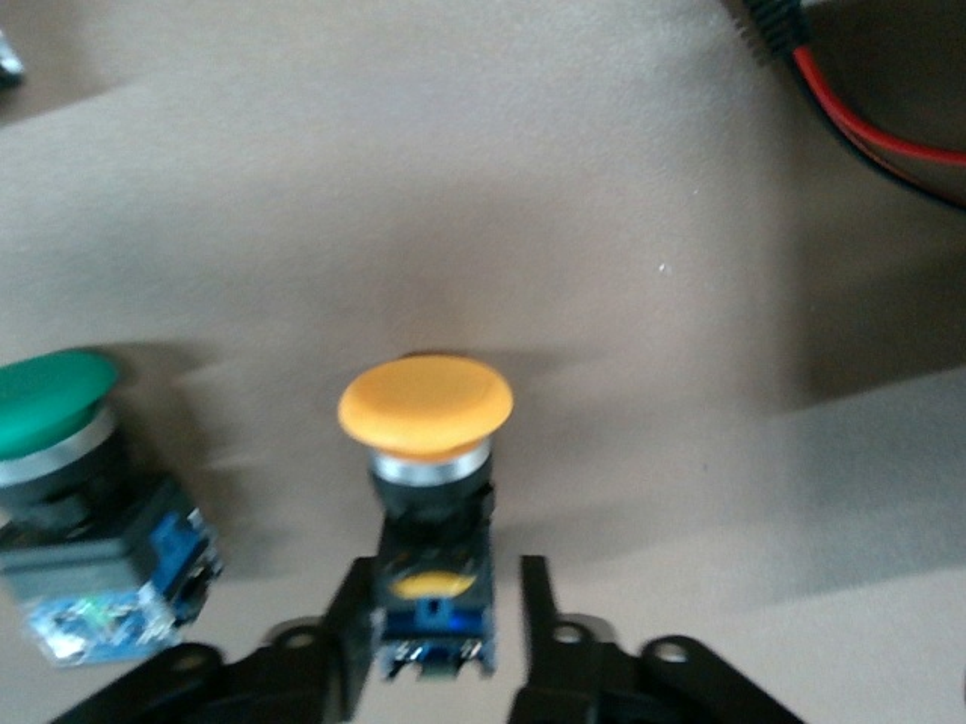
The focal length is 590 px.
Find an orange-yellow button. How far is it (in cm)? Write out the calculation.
Pixel: (424, 406)
Opposite edges: (338, 408), (510, 408)
Size in the image = 510 - 338 = 172 px
Real size ≈ 3.8 cm
Depth = focal length × real size / size in the image = 590 × 3.8 / 172 = 13.0 cm
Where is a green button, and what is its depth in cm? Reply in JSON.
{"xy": [52, 391], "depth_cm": 12.8}
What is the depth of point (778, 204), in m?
0.14
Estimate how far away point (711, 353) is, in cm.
15.1
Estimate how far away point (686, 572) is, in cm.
18.2
